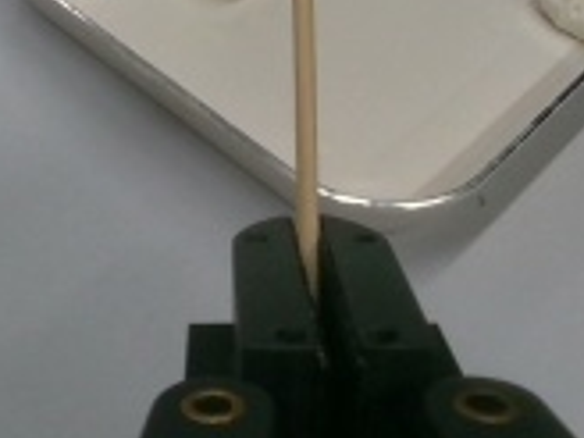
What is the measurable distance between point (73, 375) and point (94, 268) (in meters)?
0.025

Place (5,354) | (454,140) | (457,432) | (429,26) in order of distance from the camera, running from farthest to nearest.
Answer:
1. (429,26)
2. (454,140)
3. (5,354)
4. (457,432)

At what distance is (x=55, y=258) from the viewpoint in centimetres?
16.3

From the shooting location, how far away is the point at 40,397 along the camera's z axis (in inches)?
5.67

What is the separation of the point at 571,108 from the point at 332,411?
158 millimetres

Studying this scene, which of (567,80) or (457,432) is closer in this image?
(457,432)

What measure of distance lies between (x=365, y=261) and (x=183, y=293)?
78 millimetres

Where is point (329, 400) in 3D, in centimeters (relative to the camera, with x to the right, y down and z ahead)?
(0.4, 2.0, 8.4)

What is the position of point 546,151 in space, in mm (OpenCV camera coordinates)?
(65, -17, 204)

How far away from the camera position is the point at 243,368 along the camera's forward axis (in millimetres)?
77

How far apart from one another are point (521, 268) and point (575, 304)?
14 mm

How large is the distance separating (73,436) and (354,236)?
0.247 feet

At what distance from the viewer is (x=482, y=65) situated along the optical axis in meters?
0.219

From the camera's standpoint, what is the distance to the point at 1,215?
0.550 ft

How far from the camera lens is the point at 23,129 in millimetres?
184

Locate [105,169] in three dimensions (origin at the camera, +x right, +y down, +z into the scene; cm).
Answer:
(-4.4, -1.2, 18.0)

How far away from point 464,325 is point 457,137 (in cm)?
5.4

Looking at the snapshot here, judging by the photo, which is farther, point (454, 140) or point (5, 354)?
point (454, 140)

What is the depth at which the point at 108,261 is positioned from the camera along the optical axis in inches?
6.48

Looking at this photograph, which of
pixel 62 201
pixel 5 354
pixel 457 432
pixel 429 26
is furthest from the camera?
pixel 429 26

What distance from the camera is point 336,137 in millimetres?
195

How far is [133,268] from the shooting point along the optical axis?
0.165 m
